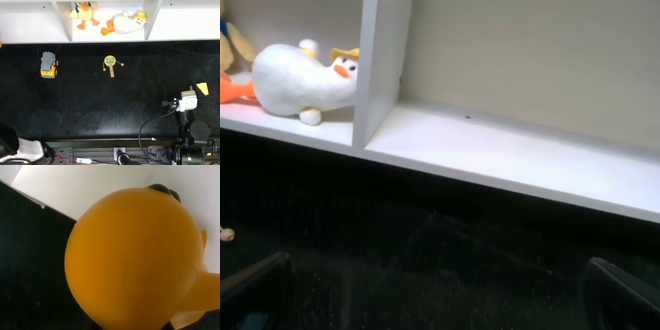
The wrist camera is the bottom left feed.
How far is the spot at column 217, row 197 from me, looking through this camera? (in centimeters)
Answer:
20.0
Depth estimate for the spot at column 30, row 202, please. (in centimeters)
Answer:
39.0
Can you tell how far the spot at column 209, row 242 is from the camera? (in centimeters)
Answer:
19.3
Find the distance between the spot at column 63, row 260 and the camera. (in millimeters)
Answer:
342
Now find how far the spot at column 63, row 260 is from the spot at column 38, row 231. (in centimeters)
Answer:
7.2
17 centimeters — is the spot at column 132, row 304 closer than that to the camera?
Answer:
yep
